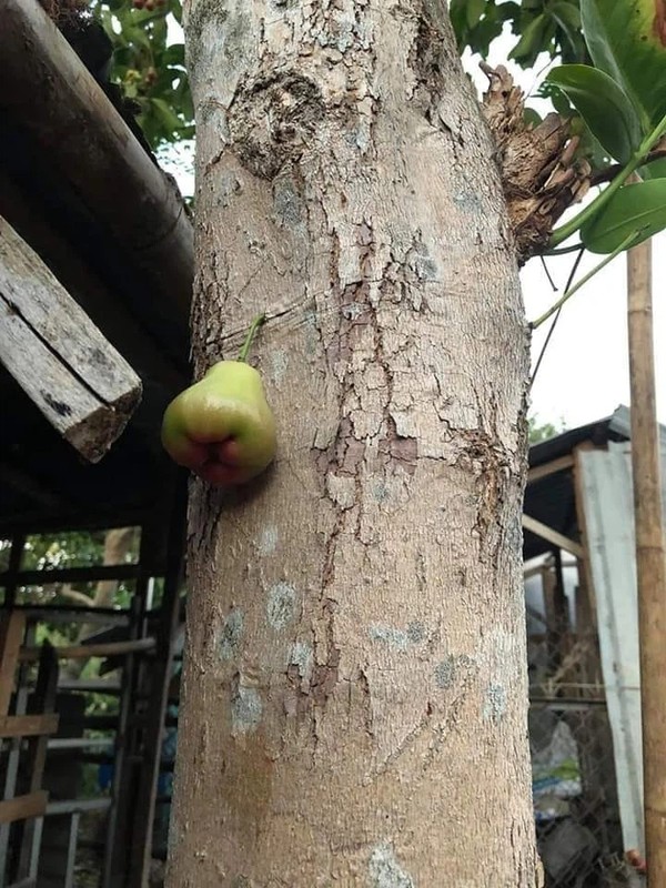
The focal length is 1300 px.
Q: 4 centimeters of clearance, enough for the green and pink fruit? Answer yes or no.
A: No
